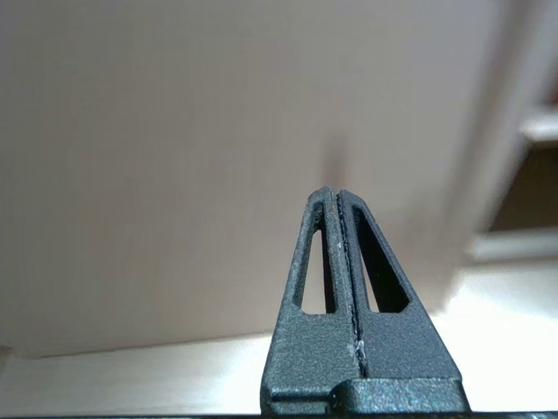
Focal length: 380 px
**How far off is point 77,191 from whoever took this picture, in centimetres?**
about 48.4 centimetres

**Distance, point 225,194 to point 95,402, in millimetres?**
about 568 millimetres

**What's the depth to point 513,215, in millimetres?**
about 850 millimetres

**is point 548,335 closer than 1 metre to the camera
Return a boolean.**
true

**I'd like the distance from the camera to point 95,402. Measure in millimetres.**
about 764 millimetres

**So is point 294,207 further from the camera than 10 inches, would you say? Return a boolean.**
true

